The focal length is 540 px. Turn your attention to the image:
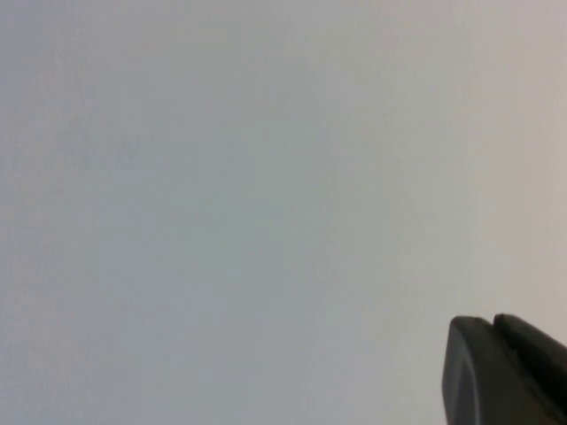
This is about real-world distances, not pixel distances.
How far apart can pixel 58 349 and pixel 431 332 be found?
23.5 centimetres

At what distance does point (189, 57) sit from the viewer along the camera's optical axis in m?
0.32

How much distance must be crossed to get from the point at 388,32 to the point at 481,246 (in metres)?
0.14

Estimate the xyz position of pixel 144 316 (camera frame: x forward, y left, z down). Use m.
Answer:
(0.335, 0.087, 0.061)

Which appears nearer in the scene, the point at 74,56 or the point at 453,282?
the point at 74,56

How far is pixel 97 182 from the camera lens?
322 millimetres

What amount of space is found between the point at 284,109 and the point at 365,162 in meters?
0.06

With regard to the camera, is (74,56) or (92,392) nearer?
(74,56)

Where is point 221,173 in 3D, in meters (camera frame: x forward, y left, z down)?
(0.325, 0.039, -0.027)

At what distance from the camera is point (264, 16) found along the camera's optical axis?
315 millimetres

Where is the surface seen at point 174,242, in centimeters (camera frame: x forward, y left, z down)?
(32.9, 6.8, 1.5)

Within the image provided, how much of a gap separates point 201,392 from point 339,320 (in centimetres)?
9.9

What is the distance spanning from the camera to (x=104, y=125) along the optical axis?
31.8 centimetres

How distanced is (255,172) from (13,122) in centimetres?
14.2

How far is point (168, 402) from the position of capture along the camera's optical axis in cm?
34.4

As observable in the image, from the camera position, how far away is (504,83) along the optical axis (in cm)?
32.6

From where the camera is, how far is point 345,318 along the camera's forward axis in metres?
0.34

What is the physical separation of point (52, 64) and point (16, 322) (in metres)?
0.16

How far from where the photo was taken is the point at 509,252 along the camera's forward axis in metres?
0.34

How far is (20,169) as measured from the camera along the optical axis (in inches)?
12.55
